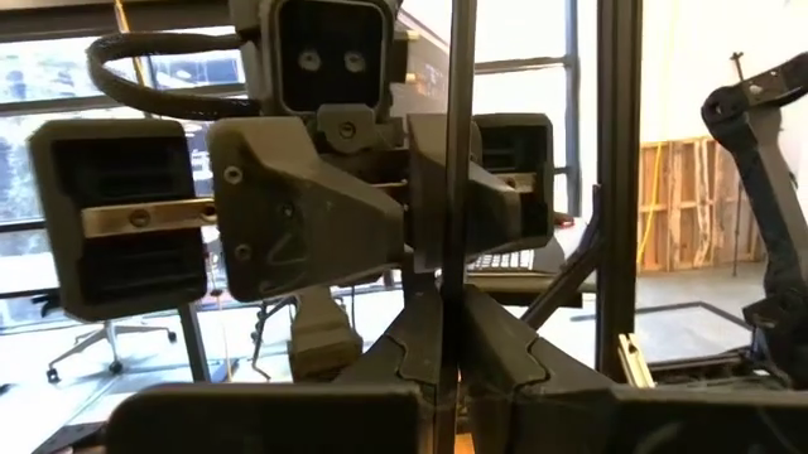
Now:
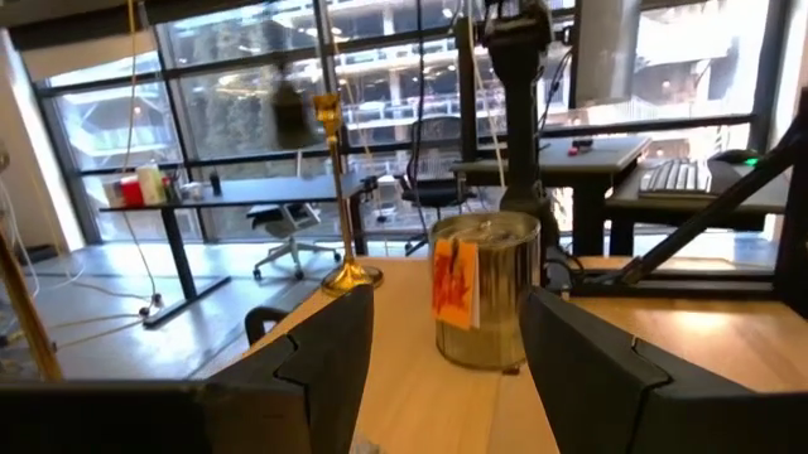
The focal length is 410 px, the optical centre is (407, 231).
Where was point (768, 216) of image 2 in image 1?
[584, 295]
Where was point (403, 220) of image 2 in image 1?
hidden
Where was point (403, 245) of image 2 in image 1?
[254, 311]
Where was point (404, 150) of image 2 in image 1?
hidden
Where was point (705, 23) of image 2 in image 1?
[521, 89]
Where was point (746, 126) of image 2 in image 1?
[564, 178]
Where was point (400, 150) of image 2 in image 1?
hidden
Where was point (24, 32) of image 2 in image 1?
out of view
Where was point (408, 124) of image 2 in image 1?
hidden
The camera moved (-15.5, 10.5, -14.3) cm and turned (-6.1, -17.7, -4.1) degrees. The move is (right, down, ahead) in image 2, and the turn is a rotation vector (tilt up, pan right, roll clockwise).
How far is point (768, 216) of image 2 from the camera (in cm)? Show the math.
Match in image 1: (584, 295)
Lens distortion: small
Without the rotation = (584, 295) rotated by (6.1, 17.7, 4.1) degrees = (755, 279)
Shift in y = 279 - 216 = 63 px
Pixels from centre = 279 - 231 = 48 px
Depth = (focal length · move down - pixels from centre · move ahead) / shift = (410 · 10.5 - 48 · (-14.3)) / 63 = (4305 - (-686.4)) / 63 = 4991.4 / 63 = 79.2 cm
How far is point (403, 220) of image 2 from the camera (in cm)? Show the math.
Match in image 1: hidden, so can't triangulate
Depth by eye ≈ 349.8 cm
